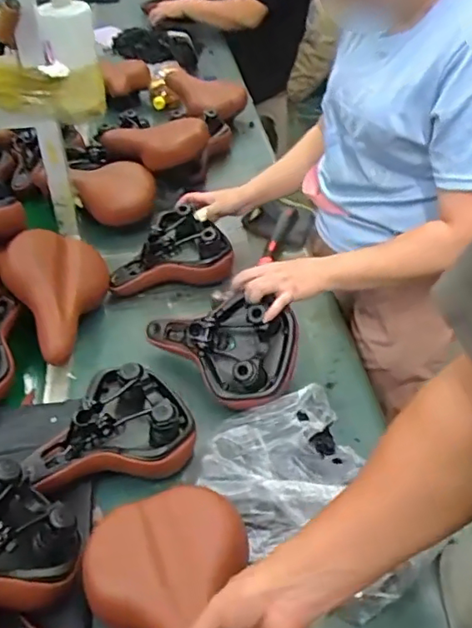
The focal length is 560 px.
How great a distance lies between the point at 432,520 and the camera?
0.45m

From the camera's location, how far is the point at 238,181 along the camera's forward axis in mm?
1433

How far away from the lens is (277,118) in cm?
239.8

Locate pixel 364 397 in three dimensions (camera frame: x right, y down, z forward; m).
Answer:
(0.203, 0.133, 0.902)

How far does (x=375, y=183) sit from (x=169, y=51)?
135.6cm

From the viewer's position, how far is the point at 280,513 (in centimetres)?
73.4

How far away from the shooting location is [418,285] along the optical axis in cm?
89.8

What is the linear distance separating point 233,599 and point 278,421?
330 millimetres

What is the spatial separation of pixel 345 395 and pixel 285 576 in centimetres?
43.7

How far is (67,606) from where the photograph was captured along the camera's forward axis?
654 mm

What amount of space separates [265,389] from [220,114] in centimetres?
86.3

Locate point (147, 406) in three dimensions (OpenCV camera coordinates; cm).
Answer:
(-13.1, 13.6, 82.2)

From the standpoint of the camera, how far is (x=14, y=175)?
4.448 ft

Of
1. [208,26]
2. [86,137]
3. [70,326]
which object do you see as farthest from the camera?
[208,26]

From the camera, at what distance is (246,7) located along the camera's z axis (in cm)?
200.3

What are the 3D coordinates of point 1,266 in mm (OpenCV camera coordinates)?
(-427, -87, 997)

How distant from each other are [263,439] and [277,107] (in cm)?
190.6

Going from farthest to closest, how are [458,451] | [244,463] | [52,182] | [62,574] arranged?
[52,182] → [244,463] → [62,574] → [458,451]

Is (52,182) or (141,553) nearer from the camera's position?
(141,553)

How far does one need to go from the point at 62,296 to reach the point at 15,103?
0.37 m

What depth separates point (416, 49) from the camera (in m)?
0.76

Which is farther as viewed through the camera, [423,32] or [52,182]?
[52,182]

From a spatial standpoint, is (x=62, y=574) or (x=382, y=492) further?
(x=62, y=574)
